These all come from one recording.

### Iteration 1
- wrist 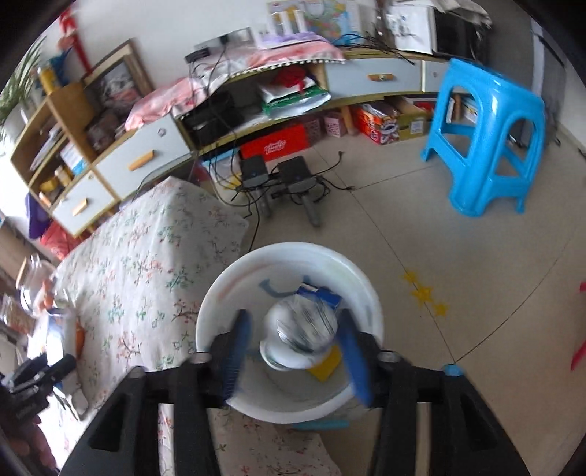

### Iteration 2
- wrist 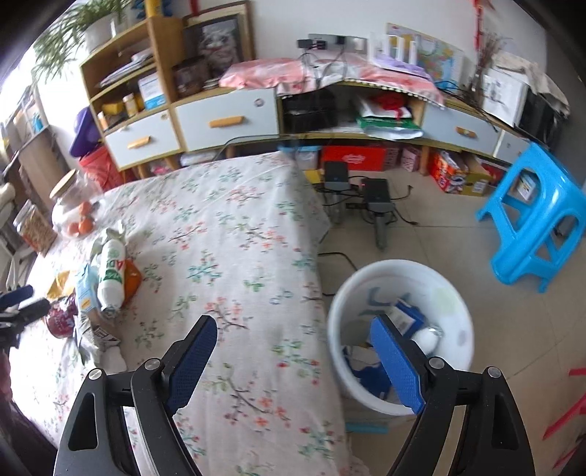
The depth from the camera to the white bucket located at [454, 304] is 0.237m.
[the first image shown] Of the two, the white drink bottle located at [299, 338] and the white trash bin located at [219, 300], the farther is the white trash bin.
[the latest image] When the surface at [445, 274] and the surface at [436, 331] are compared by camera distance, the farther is the surface at [445, 274].
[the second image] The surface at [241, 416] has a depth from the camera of 0.163m.
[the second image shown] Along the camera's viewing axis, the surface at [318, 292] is 0.248m out.
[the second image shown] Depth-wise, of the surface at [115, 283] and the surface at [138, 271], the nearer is the surface at [115, 283].
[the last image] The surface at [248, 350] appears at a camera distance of 0.204m.
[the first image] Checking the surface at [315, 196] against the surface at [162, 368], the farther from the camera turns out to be the surface at [315, 196].
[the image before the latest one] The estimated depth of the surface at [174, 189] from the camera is 0.374m.
